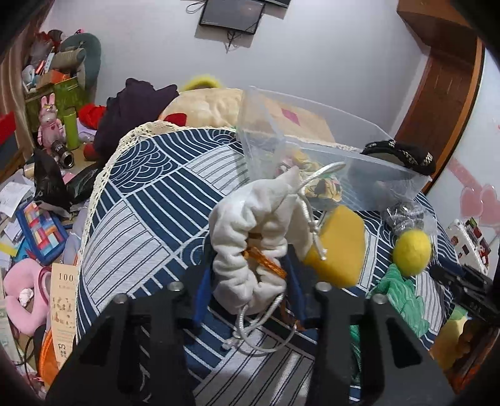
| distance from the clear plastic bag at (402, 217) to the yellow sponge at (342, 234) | 12 cm |
